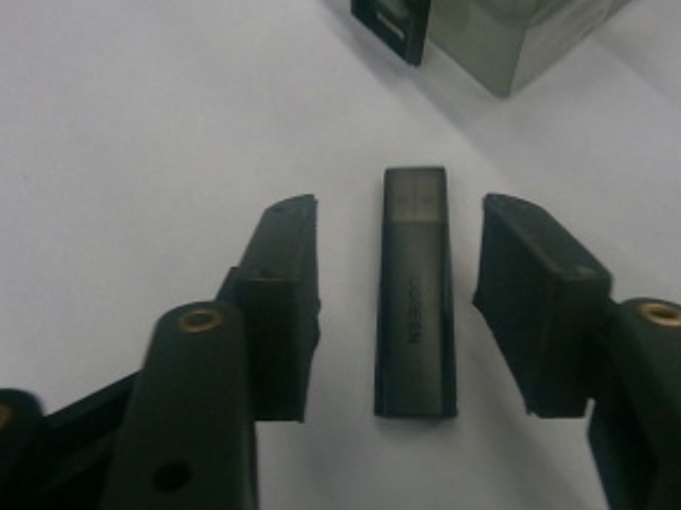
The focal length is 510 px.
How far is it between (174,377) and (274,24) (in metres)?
0.129

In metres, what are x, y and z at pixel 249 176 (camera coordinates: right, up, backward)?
(-0.025, 0.022, -0.144)

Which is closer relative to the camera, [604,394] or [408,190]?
[604,394]

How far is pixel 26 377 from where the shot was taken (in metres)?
0.136

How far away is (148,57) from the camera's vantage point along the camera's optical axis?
0.533ft

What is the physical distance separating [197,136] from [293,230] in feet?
0.240

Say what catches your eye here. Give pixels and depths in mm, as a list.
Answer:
- dark USB stick [415,288]: 118 mm

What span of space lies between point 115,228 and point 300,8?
0.087 m

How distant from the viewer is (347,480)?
0.379 ft

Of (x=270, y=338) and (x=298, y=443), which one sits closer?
(x=270, y=338)

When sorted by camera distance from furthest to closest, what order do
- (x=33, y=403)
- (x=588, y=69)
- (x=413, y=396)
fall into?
(x=588, y=69), (x=413, y=396), (x=33, y=403)

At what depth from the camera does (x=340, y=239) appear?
134 mm

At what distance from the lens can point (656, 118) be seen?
5.09 inches

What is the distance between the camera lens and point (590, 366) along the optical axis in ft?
0.235

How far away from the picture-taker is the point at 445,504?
0.111 m

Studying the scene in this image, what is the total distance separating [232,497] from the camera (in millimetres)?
48

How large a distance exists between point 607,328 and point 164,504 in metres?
0.059

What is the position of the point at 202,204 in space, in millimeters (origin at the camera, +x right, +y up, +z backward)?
(-38, 14, -144)
